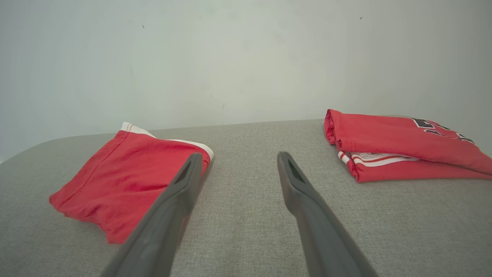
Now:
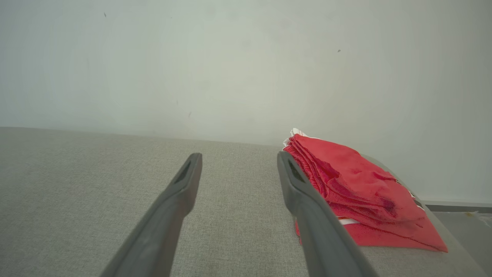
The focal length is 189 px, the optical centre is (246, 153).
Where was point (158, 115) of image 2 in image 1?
[195, 109]
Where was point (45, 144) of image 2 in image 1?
[110, 139]
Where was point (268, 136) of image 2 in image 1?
[300, 114]
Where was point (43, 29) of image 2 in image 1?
[92, 48]
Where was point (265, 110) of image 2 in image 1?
[294, 88]
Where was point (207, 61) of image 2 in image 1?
[235, 50]
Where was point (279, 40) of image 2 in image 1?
[300, 17]
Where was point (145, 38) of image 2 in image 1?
[179, 40]
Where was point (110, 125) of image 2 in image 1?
[155, 125]
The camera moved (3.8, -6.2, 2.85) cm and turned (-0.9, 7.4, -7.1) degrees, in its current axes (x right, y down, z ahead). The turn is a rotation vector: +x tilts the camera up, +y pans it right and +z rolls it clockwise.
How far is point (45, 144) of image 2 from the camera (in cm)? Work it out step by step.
Same point in image 1: (110, 139)
Lens distortion: too large to triangulate
Depth by eye ≈ 34.6 cm
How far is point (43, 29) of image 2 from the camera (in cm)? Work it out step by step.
Same point in image 1: (92, 48)
Lens distortion: too large to triangulate
Depth by eye ≈ 43.7 cm
